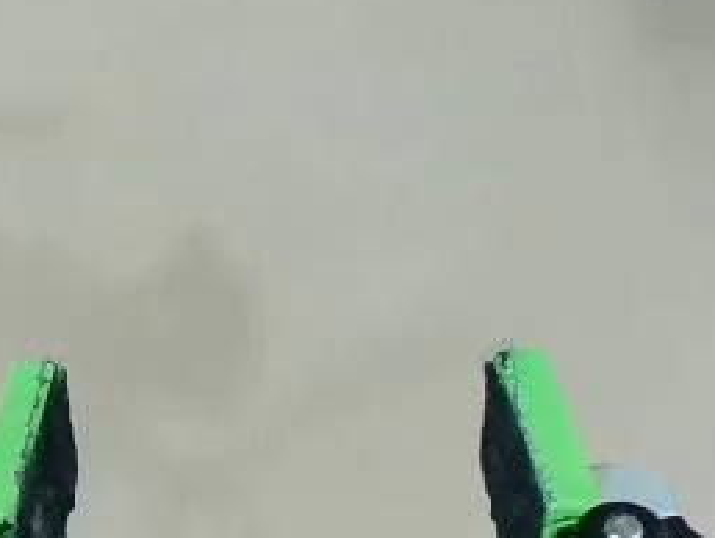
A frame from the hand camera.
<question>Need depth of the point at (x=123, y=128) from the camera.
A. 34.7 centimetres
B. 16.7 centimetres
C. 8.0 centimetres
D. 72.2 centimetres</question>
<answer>A</answer>
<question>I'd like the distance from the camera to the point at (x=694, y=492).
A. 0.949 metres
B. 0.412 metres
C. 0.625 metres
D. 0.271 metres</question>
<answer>B</answer>
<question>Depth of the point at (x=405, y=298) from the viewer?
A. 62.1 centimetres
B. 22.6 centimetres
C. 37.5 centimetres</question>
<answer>C</answer>
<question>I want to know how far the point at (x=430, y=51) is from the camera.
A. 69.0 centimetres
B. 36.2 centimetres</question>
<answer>B</answer>
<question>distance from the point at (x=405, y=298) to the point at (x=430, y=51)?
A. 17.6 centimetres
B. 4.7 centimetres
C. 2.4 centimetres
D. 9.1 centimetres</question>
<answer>D</answer>
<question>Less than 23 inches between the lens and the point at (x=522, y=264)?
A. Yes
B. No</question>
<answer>A</answer>
